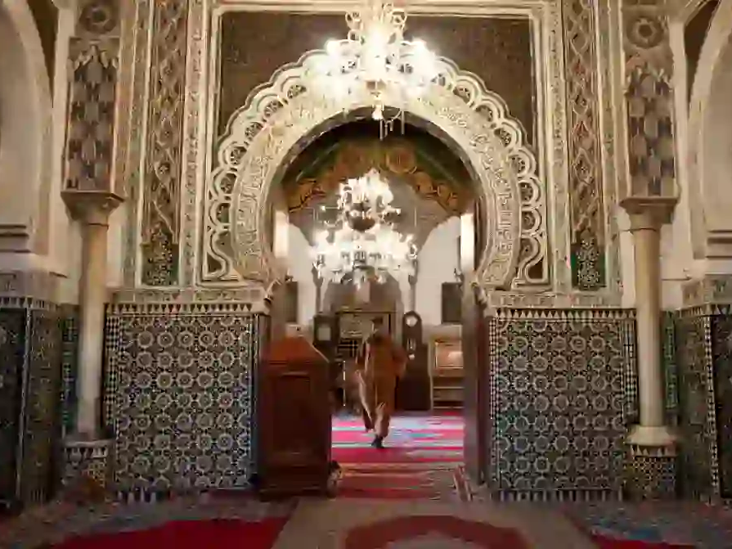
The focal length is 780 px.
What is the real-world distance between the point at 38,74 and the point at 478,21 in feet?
8.15

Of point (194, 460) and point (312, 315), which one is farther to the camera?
point (312, 315)

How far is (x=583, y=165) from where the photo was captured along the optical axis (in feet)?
14.6

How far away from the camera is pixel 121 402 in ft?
14.1

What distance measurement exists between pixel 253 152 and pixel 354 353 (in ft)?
24.3

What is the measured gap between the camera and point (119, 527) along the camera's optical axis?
11.6ft

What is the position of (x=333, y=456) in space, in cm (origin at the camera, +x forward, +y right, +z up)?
(609, -25, -142)

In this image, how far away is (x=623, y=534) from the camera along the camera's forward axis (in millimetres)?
3292

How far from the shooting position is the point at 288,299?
12.0 meters

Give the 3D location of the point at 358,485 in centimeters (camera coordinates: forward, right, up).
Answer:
(466, -4, -126)

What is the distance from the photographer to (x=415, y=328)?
1188 cm

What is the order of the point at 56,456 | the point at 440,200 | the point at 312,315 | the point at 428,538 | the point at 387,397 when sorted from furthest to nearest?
the point at 312,315 > the point at 387,397 > the point at 440,200 > the point at 56,456 > the point at 428,538

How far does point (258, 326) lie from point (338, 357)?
7373mm

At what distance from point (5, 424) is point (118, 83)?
186 cm

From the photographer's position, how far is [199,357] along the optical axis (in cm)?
434

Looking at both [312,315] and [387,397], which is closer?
[387,397]

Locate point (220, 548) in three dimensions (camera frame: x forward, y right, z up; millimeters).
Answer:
(3119, -577, -1088)

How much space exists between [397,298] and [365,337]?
93 centimetres

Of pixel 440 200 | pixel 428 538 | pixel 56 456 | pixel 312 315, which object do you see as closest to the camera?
pixel 428 538

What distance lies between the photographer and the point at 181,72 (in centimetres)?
458

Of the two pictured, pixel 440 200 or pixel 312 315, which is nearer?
pixel 440 200

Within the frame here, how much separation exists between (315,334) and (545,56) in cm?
776

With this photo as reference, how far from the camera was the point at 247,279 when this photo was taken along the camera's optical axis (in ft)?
14.6
